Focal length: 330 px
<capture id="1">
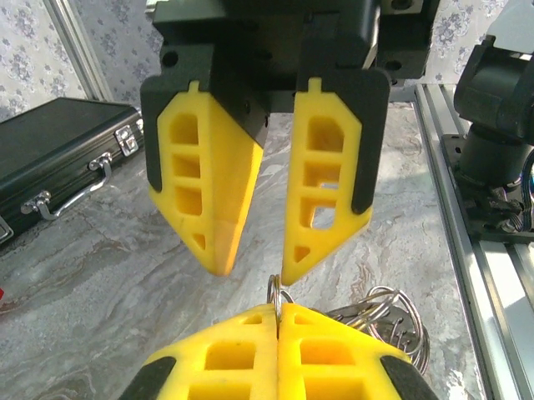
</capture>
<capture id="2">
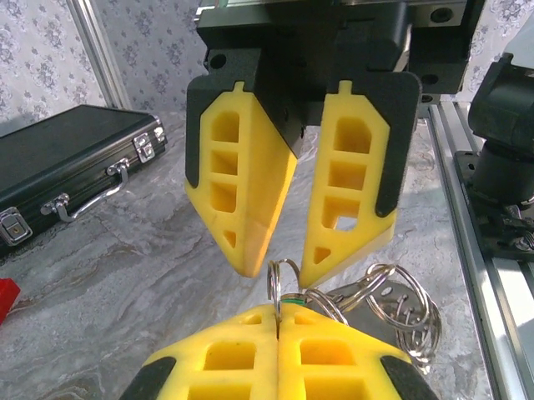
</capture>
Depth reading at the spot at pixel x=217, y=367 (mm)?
72mm.

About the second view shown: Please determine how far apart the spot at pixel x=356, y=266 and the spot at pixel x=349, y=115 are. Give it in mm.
250mm.

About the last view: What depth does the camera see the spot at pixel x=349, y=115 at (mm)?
95mm.

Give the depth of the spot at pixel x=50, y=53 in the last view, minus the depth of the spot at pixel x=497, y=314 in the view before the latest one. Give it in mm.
401mm.

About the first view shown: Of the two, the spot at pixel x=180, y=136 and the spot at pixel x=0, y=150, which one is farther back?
The spot at pixel x=0, y=150.

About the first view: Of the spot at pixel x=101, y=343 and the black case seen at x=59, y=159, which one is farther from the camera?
The black case seen at x=59, y=159.

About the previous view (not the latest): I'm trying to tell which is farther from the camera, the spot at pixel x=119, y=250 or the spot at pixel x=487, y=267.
The spot at pixel x=119, y=250.

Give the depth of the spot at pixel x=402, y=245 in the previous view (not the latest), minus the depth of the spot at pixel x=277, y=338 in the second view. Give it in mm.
251mm.

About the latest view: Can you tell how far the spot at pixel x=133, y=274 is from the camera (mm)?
336mm.

